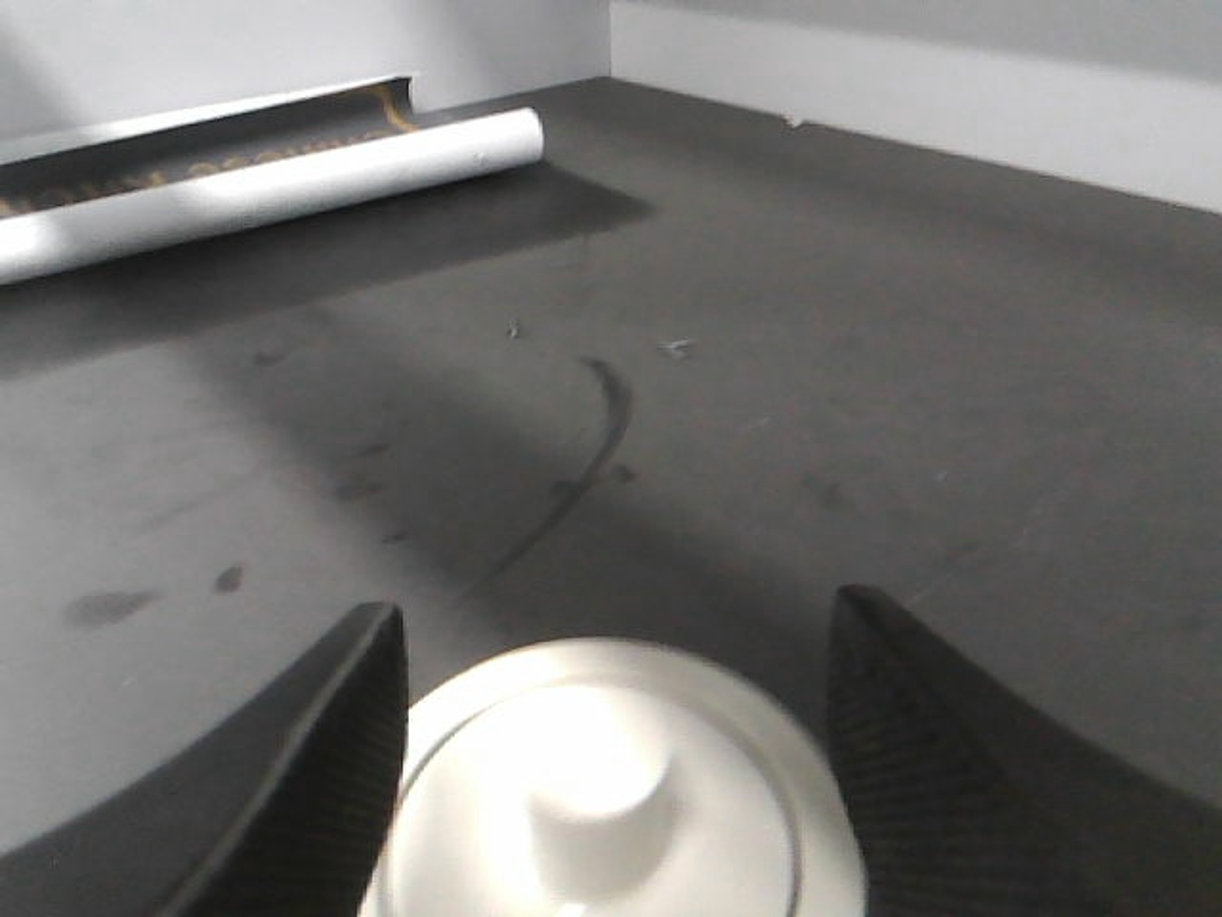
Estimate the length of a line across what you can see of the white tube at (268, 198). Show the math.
Actual span ≈ 3.4 cm
Opposite edges: (261, 164), (274, 220)
Span in the image = √((274 − 261)² + (220 − 164)²) = 57 px
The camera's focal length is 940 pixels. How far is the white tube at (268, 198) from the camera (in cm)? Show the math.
Depth = focal length × actual span / span in the image = 940 × 3.4 / 57 = 56.1 cm
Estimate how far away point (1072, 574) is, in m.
0.317
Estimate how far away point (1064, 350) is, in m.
0.452
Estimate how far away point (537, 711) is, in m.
0.161
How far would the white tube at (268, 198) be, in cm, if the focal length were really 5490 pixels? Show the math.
Depth = focal length × actual span / span in the image = 5490 × 3.4 / 57 = 327.5 cm
